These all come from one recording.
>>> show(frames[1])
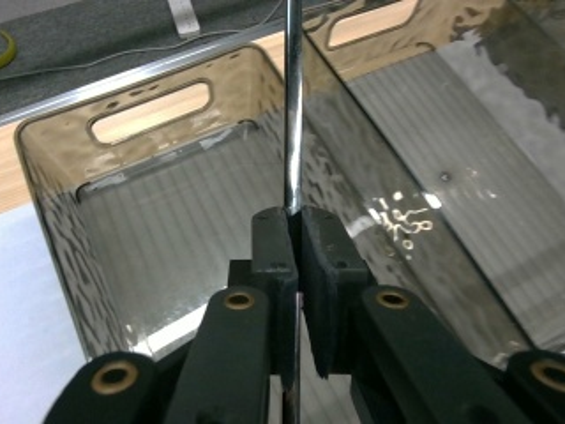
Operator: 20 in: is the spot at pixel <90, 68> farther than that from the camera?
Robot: Yep.
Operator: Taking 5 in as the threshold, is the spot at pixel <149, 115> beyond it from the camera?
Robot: Yep.
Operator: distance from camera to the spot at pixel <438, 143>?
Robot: 13 in.
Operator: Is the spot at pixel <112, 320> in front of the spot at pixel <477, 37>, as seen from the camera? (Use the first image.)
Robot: Yep.
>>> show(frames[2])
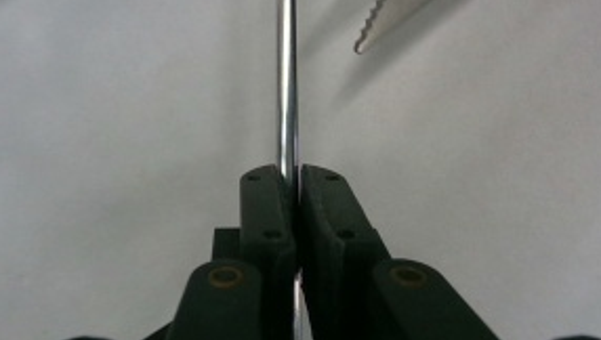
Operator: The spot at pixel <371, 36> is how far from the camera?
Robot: 4 in.
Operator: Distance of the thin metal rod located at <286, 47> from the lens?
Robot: 5 in.
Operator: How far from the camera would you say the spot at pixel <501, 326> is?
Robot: 5 in.
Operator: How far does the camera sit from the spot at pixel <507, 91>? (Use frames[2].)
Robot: 5 in.
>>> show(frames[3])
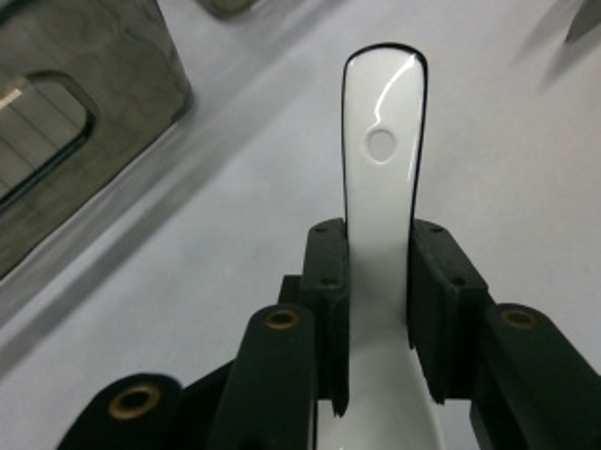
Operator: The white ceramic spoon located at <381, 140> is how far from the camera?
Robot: 3 in.
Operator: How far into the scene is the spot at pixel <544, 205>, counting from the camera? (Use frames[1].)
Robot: 12 in.
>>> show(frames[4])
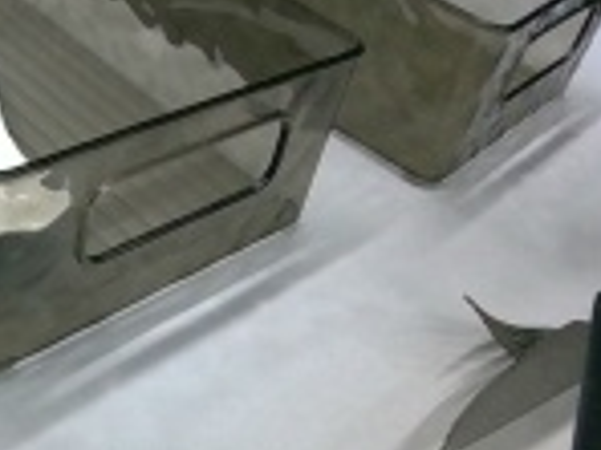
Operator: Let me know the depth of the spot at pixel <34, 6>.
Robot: 17 in.
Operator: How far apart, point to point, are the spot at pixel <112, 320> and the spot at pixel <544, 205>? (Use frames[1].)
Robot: 13 in.
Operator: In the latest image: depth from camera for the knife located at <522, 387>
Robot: 11 in.
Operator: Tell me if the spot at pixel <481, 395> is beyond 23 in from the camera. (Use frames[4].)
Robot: Nope.
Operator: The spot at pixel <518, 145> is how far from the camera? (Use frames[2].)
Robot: 5 in.
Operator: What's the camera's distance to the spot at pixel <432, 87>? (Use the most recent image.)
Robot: 14 in.
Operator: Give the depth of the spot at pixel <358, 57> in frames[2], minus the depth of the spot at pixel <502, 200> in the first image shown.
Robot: -7 in.
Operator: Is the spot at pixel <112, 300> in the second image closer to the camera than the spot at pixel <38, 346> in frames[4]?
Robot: Yep.
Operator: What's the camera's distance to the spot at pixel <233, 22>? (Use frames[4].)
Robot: 13 in.
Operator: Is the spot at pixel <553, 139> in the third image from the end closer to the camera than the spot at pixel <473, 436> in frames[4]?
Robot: Yep.
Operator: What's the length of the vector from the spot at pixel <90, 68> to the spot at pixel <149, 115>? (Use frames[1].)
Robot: 46 in.
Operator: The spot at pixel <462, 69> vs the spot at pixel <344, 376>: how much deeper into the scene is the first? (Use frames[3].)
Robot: 4 in.
